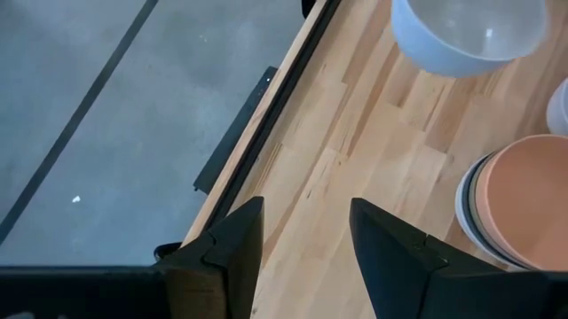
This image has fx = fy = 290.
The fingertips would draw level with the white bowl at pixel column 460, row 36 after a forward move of 247 mm.
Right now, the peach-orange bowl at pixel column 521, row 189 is 329 mm from the gripper tips.
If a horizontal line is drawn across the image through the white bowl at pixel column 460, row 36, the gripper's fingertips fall below it.
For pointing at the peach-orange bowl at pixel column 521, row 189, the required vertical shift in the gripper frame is down.
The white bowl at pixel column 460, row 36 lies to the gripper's right.
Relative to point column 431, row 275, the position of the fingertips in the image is higher.
